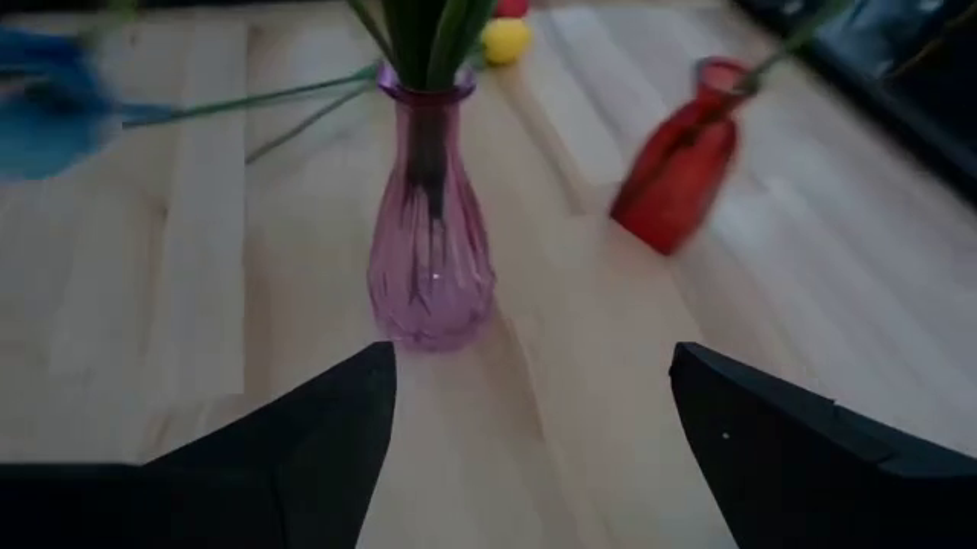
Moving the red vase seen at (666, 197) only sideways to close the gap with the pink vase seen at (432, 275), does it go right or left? Left
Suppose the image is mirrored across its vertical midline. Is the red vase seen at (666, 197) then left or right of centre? Left
